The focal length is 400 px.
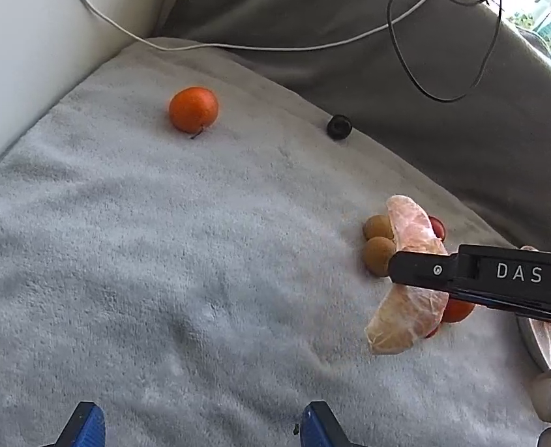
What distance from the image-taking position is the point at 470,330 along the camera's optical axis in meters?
0.321

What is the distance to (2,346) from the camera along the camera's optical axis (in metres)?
0.155

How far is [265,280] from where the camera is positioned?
0.813 ft

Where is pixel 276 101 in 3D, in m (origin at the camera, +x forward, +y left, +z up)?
(0.375, -0.004, 0.117)

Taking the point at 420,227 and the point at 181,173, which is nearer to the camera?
the point at 420,227

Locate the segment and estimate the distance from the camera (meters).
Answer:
(407, 318), 0.206 meters

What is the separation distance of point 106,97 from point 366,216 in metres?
0.231

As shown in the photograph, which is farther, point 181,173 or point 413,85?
point 413,85

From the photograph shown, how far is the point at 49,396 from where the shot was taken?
152 millimetres

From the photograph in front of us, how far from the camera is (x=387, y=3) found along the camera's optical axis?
1.132 ft

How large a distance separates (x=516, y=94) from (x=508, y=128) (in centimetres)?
4.3

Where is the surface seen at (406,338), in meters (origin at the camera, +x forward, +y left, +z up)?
(0.208, -0.074, -0.060)

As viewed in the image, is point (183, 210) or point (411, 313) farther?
point (183, 210)

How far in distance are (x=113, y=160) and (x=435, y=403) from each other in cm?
28.4

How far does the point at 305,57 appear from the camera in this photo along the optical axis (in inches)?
16.26

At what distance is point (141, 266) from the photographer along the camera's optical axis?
21.5 centimetres

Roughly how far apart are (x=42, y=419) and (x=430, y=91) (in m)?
0.443

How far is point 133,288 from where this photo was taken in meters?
0.205
